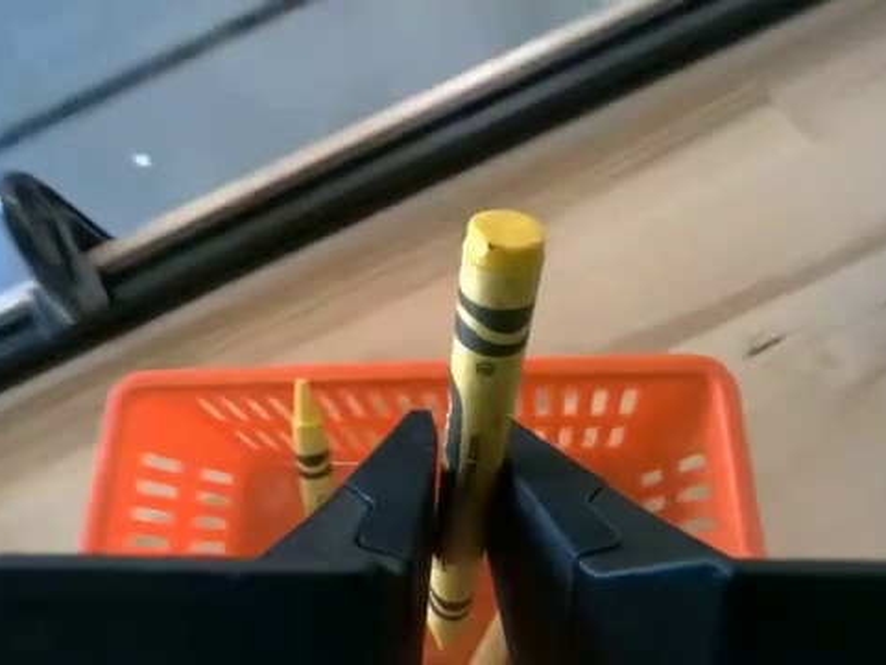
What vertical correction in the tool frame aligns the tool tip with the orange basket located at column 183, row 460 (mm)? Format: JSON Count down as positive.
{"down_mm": 36}
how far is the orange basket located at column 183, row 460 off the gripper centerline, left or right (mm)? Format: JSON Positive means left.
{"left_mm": 74}
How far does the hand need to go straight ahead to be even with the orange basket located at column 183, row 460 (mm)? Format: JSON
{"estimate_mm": 52}
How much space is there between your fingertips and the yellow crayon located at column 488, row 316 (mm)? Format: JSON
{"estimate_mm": 47}
